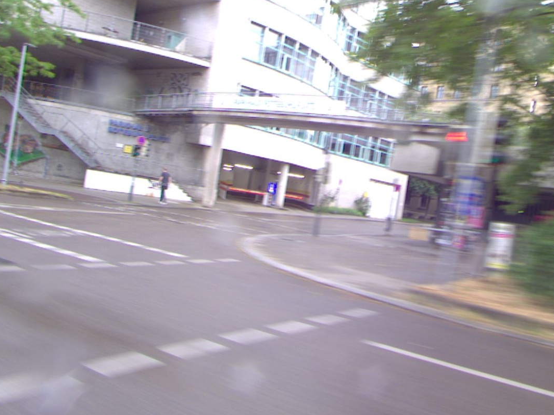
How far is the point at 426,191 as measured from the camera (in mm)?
54971

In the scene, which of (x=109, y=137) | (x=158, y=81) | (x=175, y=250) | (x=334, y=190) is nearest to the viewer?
(x=175, y=250)

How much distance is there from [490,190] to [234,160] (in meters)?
32.3

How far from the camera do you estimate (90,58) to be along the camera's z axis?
37.6m

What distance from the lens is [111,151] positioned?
34250 mm

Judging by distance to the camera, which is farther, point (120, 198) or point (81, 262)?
point (120, 198)

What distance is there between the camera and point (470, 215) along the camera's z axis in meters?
7.98

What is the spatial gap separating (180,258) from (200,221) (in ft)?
35.3

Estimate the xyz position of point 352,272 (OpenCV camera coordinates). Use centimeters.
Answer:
(163, 133, 1086)

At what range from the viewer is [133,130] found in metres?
34.2

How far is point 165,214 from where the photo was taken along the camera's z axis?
2217 centimetres

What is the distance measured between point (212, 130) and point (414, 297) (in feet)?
91.0

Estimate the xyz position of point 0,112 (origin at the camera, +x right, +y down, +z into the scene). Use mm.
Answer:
(-17228, -5793, 35505)

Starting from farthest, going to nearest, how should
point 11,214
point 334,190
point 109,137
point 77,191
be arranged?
point 334,190
point 109,137
point 77,191
point 11,214

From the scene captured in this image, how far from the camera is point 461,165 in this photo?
8031 mm

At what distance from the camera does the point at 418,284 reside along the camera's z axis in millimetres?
9980

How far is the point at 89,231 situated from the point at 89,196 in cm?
1336

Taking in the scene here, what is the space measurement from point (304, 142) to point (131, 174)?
43.4 feet

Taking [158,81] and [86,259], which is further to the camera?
[158,81]

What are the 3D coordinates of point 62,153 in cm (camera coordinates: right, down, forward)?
(-1311, -325, 3436)

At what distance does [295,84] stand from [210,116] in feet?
33.9

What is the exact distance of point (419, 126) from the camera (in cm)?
1949

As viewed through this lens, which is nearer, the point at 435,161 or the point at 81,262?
the point at 81,262
